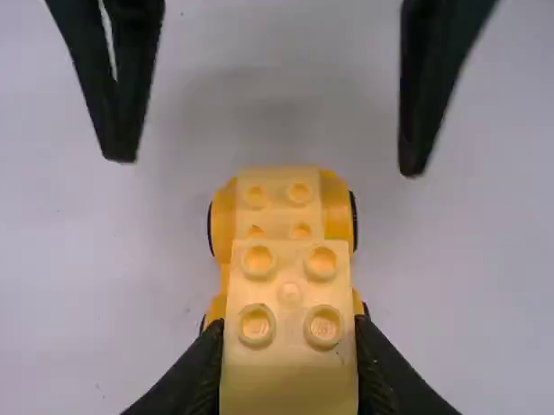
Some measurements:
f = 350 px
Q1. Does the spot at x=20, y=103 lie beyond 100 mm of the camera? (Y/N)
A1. Y

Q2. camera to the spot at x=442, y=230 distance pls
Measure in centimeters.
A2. Around 16.1 cm

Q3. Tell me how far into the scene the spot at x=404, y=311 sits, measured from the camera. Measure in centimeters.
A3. Around 14.6 cm

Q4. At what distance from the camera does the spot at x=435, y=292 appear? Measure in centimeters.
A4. Around 14.9 cm

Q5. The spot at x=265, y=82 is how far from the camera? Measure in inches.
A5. Around 8.4 in

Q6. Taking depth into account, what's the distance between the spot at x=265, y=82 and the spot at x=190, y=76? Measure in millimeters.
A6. Around 48 mm

